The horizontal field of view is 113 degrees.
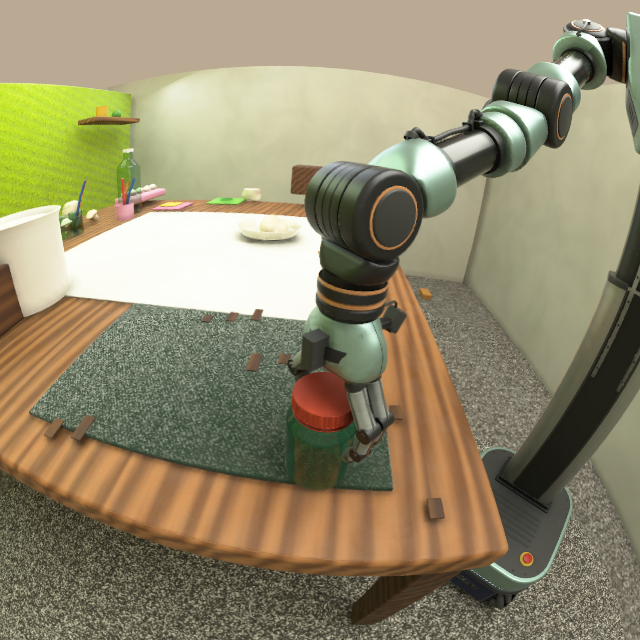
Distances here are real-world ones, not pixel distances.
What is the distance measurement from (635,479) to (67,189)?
3.96 meters

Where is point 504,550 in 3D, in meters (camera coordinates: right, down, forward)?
(0.225, 0.281, 0.278)

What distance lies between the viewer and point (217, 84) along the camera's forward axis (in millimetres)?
2314

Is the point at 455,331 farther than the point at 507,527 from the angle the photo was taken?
Yes

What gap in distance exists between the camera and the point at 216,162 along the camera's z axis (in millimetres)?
2695

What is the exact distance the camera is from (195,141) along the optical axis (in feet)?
8.50

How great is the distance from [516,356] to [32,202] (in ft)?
11.82

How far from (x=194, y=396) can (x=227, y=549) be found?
0.816 ft

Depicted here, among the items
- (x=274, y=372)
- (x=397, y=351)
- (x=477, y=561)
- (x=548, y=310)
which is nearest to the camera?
(x=477, y=561)

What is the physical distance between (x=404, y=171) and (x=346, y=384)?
18.1 centimetres

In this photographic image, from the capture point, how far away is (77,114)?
5.544 feet

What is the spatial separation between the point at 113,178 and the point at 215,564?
3.14 meters

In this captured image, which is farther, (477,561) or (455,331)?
(455,331)

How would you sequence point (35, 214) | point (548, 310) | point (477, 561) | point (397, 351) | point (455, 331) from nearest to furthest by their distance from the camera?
point (477, 561) < point (397, 351) < point (35, 214) < point (548, 310) < point (455, 331)

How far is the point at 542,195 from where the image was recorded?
1.79m

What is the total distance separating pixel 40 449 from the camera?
1.059 ft

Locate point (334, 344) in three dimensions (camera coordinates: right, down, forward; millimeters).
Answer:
(12, 20, 265)

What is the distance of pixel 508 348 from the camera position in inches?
81.39

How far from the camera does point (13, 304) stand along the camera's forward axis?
1.821ft

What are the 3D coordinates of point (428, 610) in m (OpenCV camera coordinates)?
(0.335, 0.897, 0.672)

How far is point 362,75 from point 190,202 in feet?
6.05

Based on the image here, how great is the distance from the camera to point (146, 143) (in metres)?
2.58

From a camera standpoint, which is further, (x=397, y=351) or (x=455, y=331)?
(x=455, y=331)
